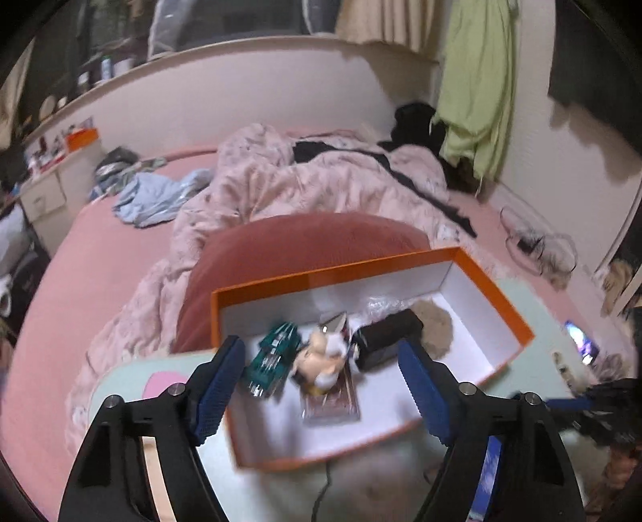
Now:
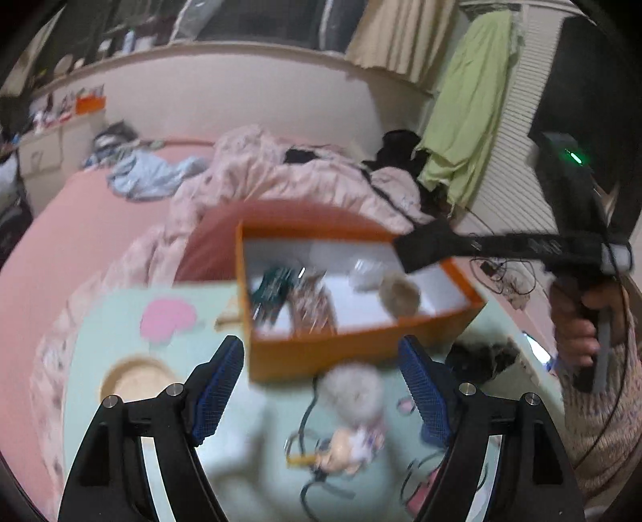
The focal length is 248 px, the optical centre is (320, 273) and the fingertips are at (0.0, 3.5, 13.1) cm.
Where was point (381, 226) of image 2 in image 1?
[403, 232]
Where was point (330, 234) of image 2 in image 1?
[335, 274]
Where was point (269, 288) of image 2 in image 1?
[269, 355]
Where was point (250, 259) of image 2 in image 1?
[242, 323]
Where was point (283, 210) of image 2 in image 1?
[284, 237]
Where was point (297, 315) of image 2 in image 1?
[305, 388]
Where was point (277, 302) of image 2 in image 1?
[281, 372]
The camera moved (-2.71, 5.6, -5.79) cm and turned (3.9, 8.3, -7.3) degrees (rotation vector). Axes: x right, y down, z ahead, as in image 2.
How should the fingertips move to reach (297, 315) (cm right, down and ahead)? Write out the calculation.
Same point in image 1: (305, 388)
Lens distortion: too large to triangulate
Estimated depth ≈ 20.5 cm
Right of the camera = (x - centre x) × depth / focal length = (297 - 320) × 20.5 / 248 = -1.9 cm
Down from the camera = (y - centre y) × depth / focal length = (315 - 273) × 20.5 / 248 = 3.5 cm
From the fingertips = (right, down, depth) - fingertips = (-1.9, 3.5, 20.5) - (0.0, 3.5, 13.1) = (-1.9, 0.0, 7.4) cm
Is that point where the fingertips would close? no
